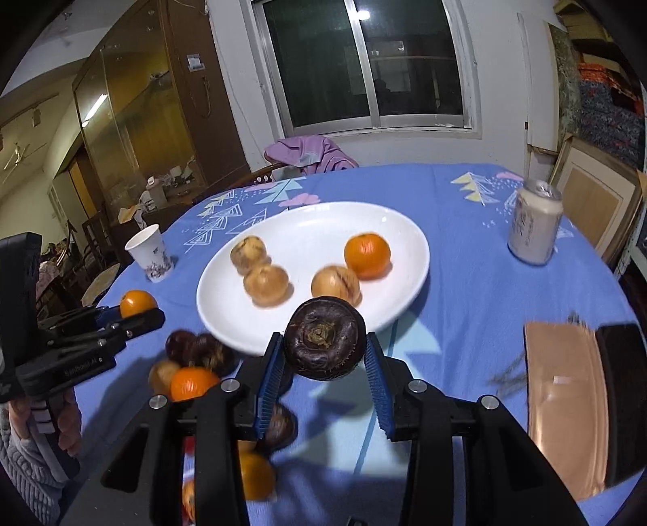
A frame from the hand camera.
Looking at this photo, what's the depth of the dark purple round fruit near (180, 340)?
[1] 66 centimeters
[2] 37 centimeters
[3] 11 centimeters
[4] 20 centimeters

4

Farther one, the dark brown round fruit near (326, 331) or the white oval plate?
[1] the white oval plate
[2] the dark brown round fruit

1

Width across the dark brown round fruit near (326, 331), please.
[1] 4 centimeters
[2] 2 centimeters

1

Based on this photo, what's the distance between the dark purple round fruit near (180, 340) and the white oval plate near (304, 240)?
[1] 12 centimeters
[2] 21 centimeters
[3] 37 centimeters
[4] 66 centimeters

2

